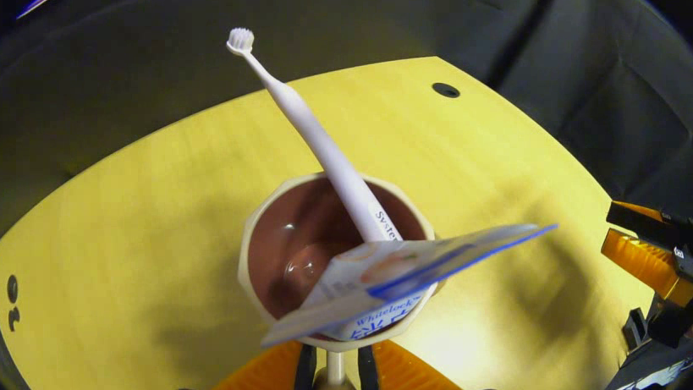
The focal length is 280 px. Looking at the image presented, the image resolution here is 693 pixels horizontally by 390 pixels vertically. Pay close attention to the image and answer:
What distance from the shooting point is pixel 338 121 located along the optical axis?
1.196 feet

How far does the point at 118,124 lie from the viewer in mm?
270

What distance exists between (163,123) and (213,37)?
16.9 centimetres

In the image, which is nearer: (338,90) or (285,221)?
(285,221)

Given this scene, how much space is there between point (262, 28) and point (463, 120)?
12.91 inches

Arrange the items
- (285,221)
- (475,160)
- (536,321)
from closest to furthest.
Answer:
1. (285,221)
2. (536,321)
3. (475,160)

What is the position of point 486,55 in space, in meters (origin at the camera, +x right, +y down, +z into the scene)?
(0.311, -0.359, 0.469)

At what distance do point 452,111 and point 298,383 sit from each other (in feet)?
1.452

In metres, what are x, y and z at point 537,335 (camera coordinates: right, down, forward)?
(0.203, 0.161, 0.194)

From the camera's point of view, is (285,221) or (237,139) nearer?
(285,221)

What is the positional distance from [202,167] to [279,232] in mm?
230

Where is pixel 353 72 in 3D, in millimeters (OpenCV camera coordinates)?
(13, -251, 441)

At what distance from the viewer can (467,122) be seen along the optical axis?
15.09 inches

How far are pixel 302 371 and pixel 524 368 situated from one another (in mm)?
239

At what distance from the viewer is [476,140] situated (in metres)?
0.359

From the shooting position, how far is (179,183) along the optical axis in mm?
287

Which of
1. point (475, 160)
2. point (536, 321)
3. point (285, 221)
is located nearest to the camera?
point (285, 221)

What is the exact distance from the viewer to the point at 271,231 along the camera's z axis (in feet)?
0.433

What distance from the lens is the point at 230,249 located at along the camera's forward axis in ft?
0.800

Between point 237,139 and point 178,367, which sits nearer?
point 178,367

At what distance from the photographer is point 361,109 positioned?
1.260 feet

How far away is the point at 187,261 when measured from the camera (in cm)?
23.2

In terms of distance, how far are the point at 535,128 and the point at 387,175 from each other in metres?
0.331
